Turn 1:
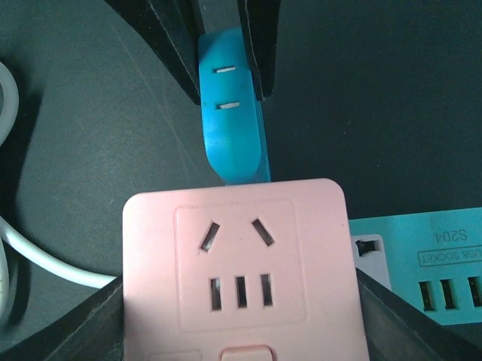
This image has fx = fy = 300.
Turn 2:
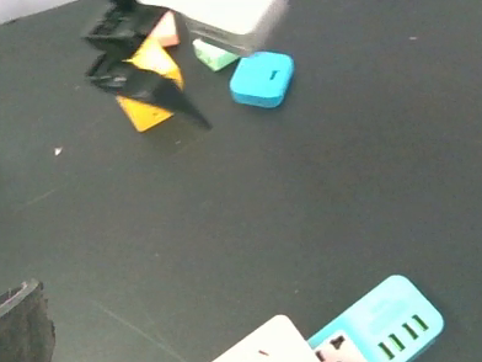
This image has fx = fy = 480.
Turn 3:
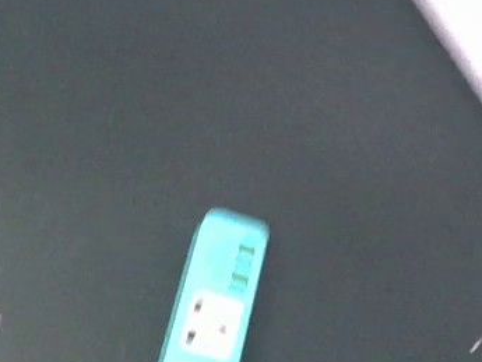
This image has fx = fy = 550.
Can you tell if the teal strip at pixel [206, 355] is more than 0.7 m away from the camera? no
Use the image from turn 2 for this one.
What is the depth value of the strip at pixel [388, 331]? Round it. The camera is separated from the strip at pixel [388, 331] by 0.33 m.
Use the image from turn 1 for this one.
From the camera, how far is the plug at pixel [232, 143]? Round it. The depth at the plug at pixel [232, 143] is 0.09 m.
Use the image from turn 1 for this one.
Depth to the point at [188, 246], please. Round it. Measured from the camera, the point at [188, 246] is 0.08 m away.
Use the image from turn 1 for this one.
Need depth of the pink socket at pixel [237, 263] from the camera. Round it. The distance between the lens and the pink socket at pixel [237, 263] is 0.08 m.
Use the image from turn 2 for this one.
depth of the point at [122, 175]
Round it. The camera is separated from the point at [122, 175] by 0.47 m.
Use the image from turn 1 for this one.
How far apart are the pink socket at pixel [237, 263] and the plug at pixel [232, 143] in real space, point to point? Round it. Between the pink socket at pixel [237, 263] and the plug at pixel [232, 143], the distance is 0.03 m.
